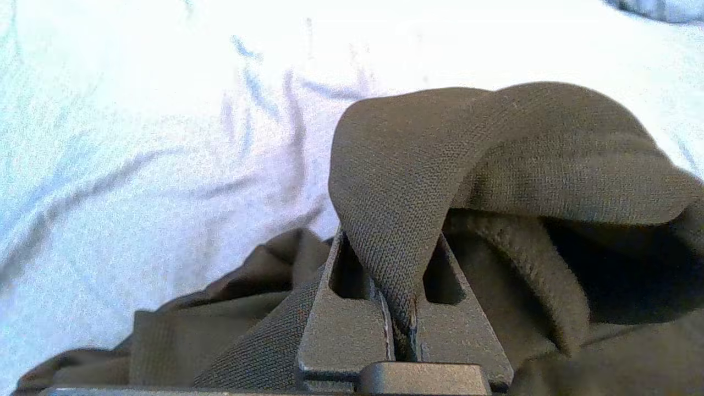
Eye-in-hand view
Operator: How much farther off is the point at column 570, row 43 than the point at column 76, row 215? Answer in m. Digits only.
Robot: 0.260
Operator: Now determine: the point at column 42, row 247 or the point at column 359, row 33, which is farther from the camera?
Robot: point at column 359, row 33
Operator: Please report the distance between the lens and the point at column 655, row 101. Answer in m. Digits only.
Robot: 0.479
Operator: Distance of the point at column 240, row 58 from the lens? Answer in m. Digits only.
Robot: 0.346
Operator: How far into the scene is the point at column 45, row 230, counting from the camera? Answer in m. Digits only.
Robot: 0.233
